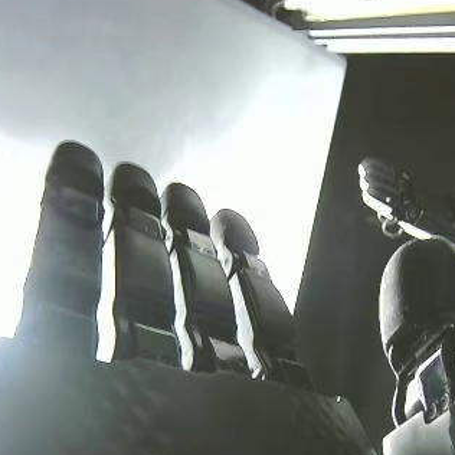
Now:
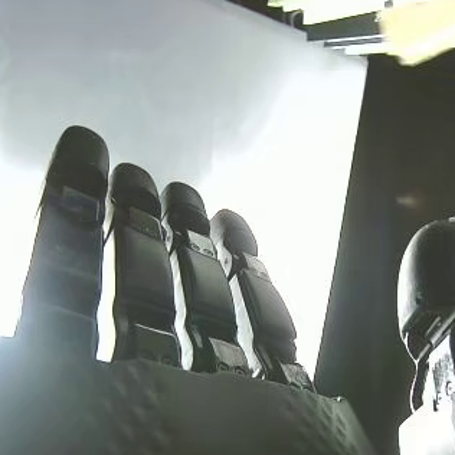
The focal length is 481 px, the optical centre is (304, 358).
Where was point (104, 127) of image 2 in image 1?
[73, 97]
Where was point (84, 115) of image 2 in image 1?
[52, 82]
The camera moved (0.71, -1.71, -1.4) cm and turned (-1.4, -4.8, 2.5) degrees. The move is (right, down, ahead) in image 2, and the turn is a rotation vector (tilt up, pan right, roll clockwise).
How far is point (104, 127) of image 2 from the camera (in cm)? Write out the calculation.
Same point in image 1: (73, 97)
Lens distortion: too large to triangulate
Depth by eye ≈ 42.6 cm
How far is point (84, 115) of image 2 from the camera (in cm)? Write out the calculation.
Same point in image 1: (52, 82)
Lens distortion: too large to triangulate
Depth by eye ≈ 40.8 cm
